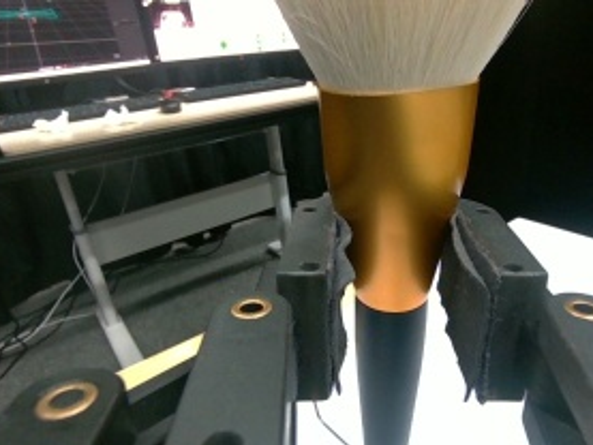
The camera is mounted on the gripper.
(1) Tell me how far into the scene the keyboard located at 3,123 sits, measured from the camera. Measure in centimeters. Roughly is fine. Tell me briefly.
Solution: Estimated at 125 centimeters.
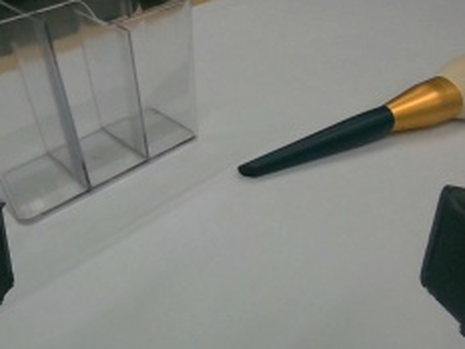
(2) Tell me how far into the scene the organizer located at 61,53 sits, measured from the camera. Measure in centimeters. Roughly is fine. Tell me briefly.
Solution: Estimated at 20 centimeters.
